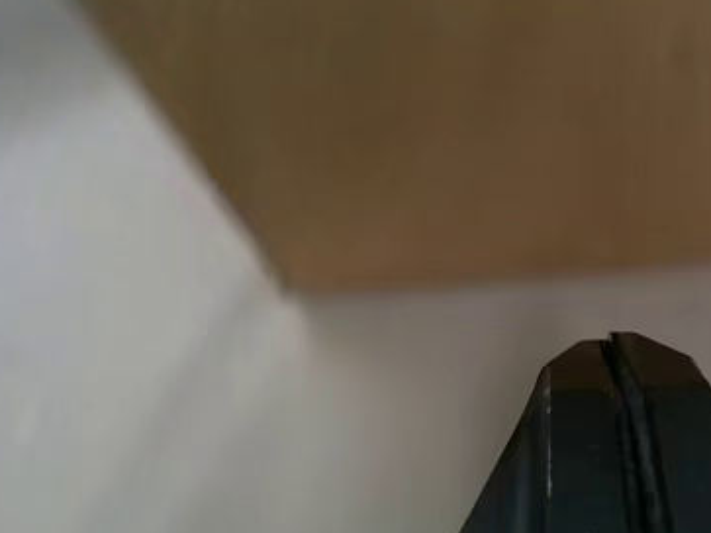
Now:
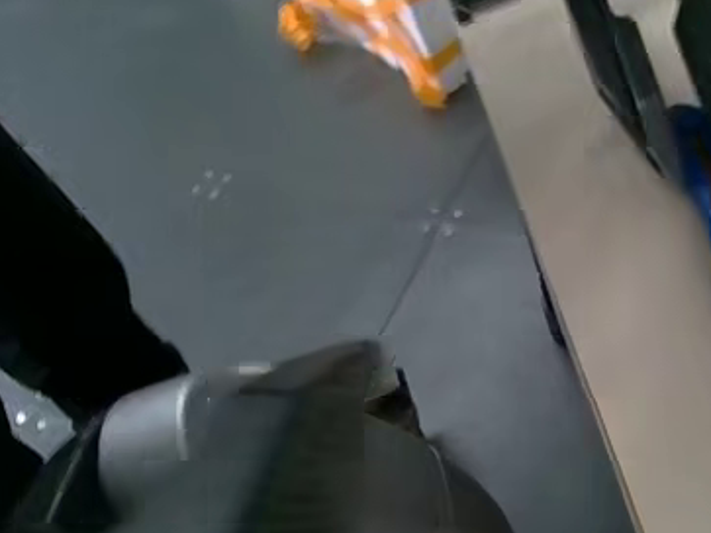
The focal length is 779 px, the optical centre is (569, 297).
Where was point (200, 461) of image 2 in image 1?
on the gripper
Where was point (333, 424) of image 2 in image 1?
on the gripper
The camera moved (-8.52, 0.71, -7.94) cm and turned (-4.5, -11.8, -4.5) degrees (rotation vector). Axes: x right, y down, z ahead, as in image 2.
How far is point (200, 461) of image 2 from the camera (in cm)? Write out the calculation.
Match in image 1: it moves with the camera, so can't triangulate
Depth by eye ≈ 6.8 cm
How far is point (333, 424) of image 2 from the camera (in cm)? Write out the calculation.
Match in image 1: it moves with the camera, so can't triangulate
Depth by eye ≈ 8.3 cm
